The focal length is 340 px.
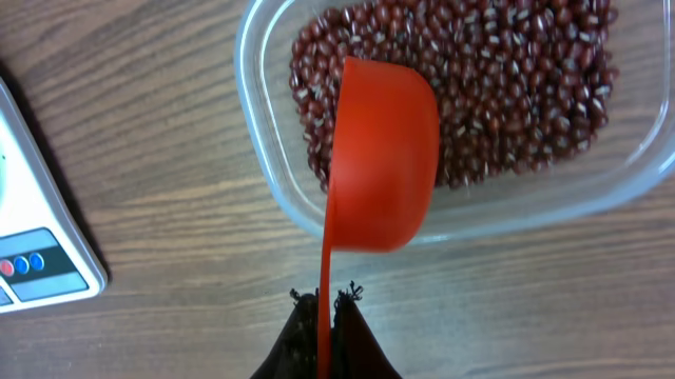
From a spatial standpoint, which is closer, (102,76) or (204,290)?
(102,76)

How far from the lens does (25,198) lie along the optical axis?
0.737 feet

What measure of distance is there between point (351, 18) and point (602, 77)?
0.354 feet

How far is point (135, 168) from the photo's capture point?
0.762ft

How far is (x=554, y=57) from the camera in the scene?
14.7 centimetres

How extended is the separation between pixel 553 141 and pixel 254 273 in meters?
0.196

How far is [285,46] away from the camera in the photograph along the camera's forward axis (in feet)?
0.493

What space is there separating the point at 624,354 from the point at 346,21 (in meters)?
0.266

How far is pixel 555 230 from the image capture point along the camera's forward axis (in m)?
0.203

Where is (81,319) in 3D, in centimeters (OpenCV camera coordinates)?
(-20.9, 10.9, 28.0)

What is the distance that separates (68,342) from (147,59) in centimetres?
25.3

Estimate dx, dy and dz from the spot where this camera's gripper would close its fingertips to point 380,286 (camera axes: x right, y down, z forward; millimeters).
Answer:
(31, 32, 136)

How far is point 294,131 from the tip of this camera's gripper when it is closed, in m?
0.104

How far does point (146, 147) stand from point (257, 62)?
0.135 meters

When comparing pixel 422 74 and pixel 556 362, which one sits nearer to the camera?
pixel 422 74

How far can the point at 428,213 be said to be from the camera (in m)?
0.211

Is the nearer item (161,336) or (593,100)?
(593,100)

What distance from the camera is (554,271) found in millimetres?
210

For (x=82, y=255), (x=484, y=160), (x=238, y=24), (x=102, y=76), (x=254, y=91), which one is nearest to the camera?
(x=254, y=91)

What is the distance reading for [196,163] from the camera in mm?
225

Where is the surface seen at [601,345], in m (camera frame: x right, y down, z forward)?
(0.173, 0.103, 0.220)

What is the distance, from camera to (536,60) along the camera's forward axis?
0.500ft

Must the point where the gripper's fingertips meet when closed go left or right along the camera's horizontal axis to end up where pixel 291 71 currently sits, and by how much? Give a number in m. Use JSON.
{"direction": "left", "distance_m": 0.020}

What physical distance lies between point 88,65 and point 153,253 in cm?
13.3

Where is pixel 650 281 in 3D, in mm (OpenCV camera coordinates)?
(189, 56, 204)

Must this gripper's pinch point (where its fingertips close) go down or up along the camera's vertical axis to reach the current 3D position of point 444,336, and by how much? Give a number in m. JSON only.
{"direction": "down", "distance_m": 0.068}

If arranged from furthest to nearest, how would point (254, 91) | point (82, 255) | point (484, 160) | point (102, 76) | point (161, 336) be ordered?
point (161, 336) → point (82, 255) → point (102, 76) → point (484, 160) → point (254, 91)
